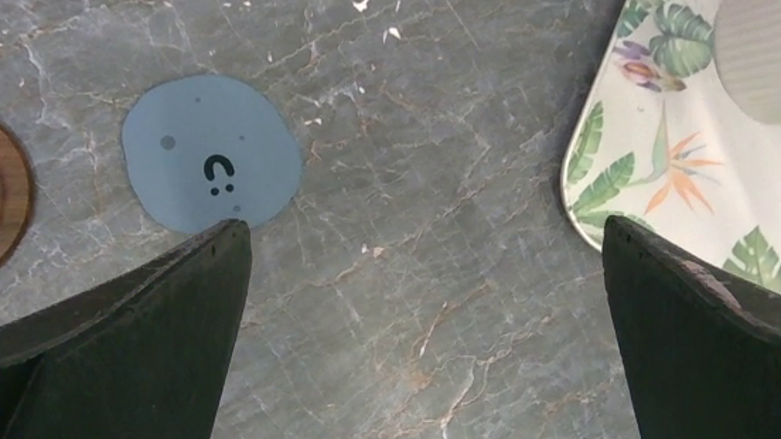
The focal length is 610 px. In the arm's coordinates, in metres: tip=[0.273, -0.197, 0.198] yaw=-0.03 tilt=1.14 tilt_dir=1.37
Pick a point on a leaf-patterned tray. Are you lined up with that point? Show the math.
Leaf-patterned tray: pixel (685, 183)
Going straight down, the gripper lands at: (302, 269)
Gap right in the image ≈ 0.256 m
Gap up in the image ≈ 0.060 m
Image right, in the arm's axes = (cos(yaw), sin(yaw)) = (cos(-0.03), sin(-0.03)) = (1.000, -0.030)
Image up, in the arm's axes = (-sin(yaw), cos(yaw)) = (0.030, 1.000)
Move = gap right × image right + gap up × image up = 0.256 × (1.000, -0.030) + 0.060 × (0.030, 1.000) = (0.258, 0.052) m
Target = tip + move = (0.273, -0.197) + (0.258, 0.052) = (0.531, -0.145) m
Distance to move = √(0.258² + 0.052²) = 0.263 m
Lined up (within 0.02 m)? 0.263 ≥ 0.02, so no
